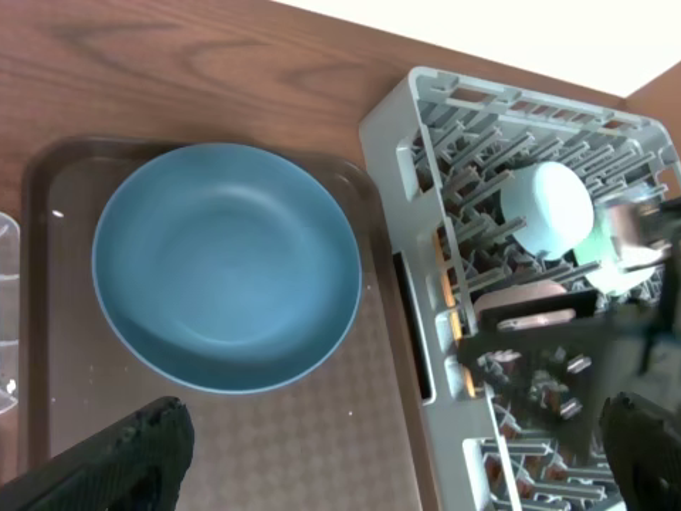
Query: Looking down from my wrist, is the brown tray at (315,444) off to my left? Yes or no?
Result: Yes.
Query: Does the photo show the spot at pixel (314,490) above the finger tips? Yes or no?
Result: No.
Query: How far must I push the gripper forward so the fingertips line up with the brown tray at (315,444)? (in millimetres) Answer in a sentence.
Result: In the gripper's forward direction, the gap from the tips to the brown tray at (315,444) measures 208mm.
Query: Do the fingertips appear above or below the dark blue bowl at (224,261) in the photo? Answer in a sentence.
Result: In the photo, the fingertips are below the dark blue bowl at (224,261).
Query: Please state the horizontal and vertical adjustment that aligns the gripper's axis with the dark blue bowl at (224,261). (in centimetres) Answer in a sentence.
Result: Aligning the claw with the dark blue bowl at (224,261) in the end effector's frame takes 14.5cm left and 10.6cm down.
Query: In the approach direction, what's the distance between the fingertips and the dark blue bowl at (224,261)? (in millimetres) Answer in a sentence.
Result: The forward distance from the fingertips along the tool axis to the dark blue bowl at (224,261) is 282mm.
